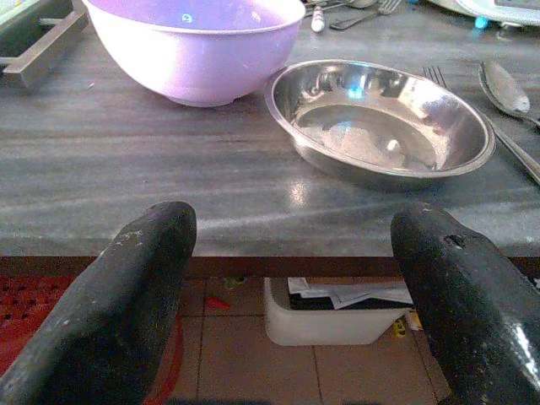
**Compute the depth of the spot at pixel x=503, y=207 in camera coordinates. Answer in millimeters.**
197

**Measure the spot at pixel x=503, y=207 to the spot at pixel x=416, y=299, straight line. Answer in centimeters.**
15

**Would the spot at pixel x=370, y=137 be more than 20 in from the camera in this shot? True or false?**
False.

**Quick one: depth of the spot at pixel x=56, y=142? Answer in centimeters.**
20

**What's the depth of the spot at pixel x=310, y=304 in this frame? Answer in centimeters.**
68

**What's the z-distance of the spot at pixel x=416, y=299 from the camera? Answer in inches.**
3

